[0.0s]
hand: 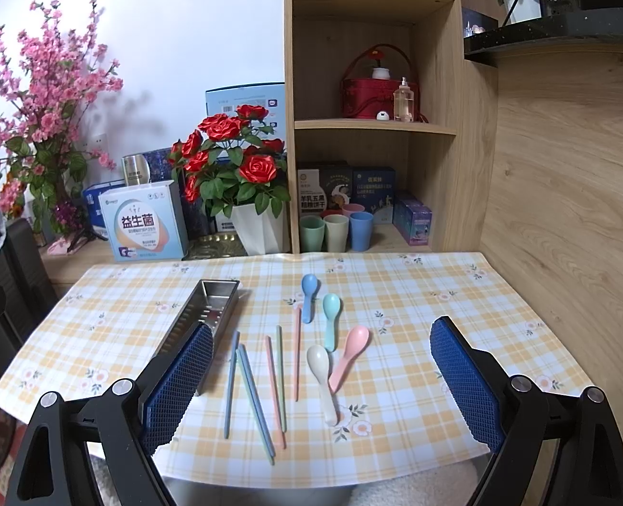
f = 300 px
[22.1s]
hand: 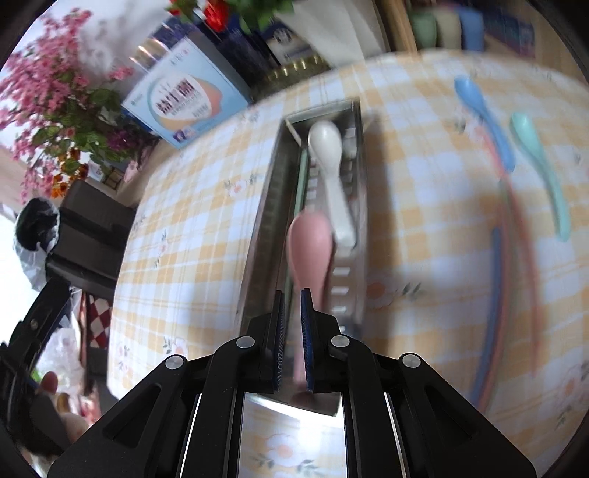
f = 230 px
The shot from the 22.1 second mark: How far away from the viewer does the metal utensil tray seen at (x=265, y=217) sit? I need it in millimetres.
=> I'd say 200 millimeters.
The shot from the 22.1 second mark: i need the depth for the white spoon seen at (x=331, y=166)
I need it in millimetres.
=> Around 214 millimeters.
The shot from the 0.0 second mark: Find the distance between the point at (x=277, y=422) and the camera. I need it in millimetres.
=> Close to 363 millimeters.
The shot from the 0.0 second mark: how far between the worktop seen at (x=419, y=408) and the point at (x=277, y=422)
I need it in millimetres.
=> About 206 millimeters apart.
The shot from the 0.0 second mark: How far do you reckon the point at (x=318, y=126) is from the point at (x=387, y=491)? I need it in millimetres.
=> Approximately 686 millimeters.
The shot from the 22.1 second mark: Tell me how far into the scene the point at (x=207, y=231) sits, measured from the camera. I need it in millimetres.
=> About 292 millimeters.
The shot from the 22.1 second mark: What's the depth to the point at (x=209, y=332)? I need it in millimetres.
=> About 226 millimeters from the camera.
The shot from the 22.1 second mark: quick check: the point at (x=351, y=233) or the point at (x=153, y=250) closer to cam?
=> the point at (x=351, y=233)
